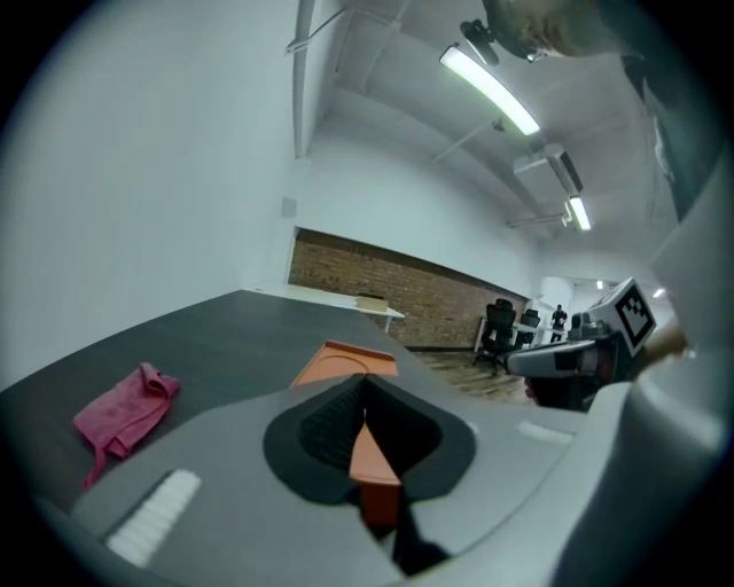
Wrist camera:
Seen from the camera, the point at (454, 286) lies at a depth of 2.55 meters.
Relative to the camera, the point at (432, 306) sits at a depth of 2.48 meters.
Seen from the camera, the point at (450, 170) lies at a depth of 2.16 meters.
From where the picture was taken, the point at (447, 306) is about 2.57 meters away.
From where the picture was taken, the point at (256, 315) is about 0.59 meters away.
